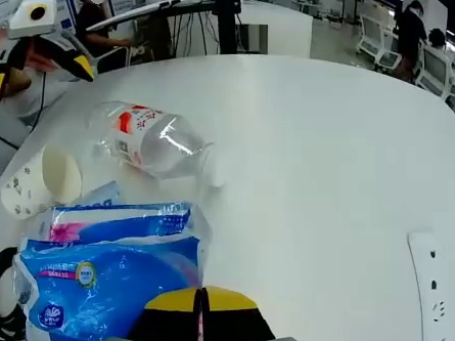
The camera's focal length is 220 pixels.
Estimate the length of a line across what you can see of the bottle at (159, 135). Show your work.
Actual size ≈ 5.7 cm
Edge pixels: (150, 173), (166, 113)
Size in pixels = sqrt((166 - 150)^2 + (173 - 113)^2) = 62 px
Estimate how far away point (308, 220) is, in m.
0.16
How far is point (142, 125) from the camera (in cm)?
17.9
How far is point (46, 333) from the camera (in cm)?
12.0
